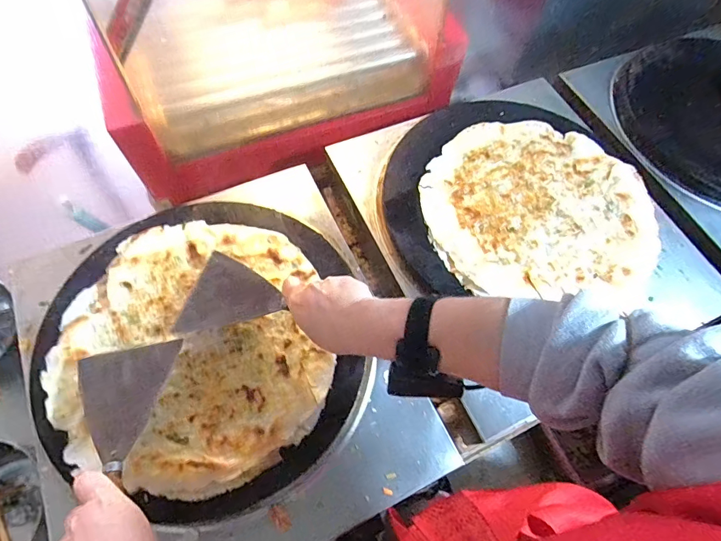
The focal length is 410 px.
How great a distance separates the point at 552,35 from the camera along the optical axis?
29.29 inches

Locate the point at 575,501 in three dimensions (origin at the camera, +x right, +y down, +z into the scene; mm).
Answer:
(217, 232, 410)

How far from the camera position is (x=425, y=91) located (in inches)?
29.18

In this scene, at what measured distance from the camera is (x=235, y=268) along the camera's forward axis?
1.638 feet

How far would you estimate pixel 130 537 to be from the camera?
1.071 ft

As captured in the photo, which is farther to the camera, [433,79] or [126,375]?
[433,79]

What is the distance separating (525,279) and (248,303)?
0.355 m

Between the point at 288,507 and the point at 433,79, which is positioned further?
the point at 433,79

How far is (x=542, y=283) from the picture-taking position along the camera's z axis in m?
0.537

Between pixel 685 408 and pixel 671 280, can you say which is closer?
pixel 685 408

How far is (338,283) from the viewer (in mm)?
418

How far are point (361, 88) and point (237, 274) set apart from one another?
43.1 cm

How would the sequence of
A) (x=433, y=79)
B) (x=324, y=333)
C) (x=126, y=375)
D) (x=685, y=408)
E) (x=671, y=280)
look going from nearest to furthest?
(x=685, y=408), (x=324, y=333), (x=126, y=375), (x=671, y=280), (x=433, y=79)

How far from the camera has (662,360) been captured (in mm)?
238

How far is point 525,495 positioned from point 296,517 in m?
0.250

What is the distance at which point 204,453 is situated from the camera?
437 mm

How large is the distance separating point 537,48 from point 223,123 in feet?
1.997

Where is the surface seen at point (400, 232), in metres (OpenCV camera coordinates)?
(0.057, -0.054, 0.582)

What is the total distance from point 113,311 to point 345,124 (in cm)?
49.2

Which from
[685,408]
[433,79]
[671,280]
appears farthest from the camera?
[433,79]

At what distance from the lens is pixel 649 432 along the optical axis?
0.229 metres

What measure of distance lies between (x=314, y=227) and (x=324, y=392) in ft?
0.808

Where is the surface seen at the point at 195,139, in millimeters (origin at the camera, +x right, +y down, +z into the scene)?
(-263, -209, 649)
